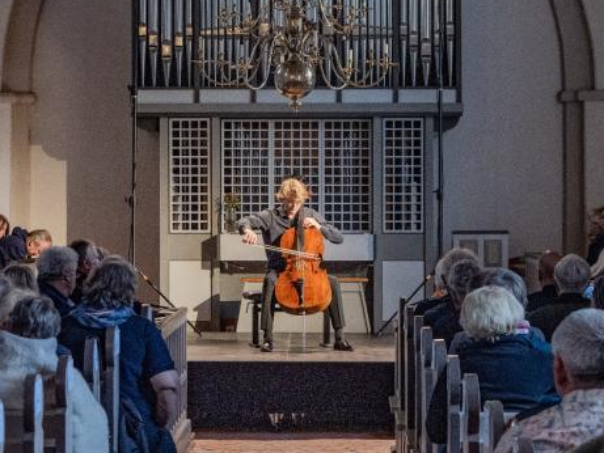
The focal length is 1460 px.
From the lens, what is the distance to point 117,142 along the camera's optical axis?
1428cm

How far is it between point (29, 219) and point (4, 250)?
252 centimetres

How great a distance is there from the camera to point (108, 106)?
563 inches

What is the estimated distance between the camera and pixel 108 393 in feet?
19.5

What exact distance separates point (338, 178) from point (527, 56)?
252 centimetres

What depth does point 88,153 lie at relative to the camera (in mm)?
14307

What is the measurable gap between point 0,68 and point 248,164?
2.85m

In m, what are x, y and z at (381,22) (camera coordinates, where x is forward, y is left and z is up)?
(12.95, -0.71, 1.81)

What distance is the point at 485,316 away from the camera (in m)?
5.26

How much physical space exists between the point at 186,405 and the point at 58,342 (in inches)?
154

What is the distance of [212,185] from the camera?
42.4 ft

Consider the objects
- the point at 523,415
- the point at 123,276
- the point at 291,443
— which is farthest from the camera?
the point at 291,443

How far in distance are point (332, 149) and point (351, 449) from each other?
4.42 m

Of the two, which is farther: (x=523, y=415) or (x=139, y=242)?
(x=139, y=242)

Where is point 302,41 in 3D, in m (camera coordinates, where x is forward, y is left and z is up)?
(11.13, 0.00, 1.42)

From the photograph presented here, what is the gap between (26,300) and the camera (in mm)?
5256

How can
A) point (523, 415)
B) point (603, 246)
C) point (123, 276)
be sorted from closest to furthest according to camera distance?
point (523, 415) < point (123, 276) < point (603, 246)

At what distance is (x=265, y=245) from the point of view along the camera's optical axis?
1080 cm

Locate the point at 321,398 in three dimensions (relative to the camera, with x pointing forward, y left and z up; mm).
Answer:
(10078, -134, -1181)

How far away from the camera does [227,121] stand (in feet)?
42.7

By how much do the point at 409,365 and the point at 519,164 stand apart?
6.87 m

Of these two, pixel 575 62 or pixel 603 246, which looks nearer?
pixel 603 246

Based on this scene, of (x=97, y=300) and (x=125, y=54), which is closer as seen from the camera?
(x=97, y=300)
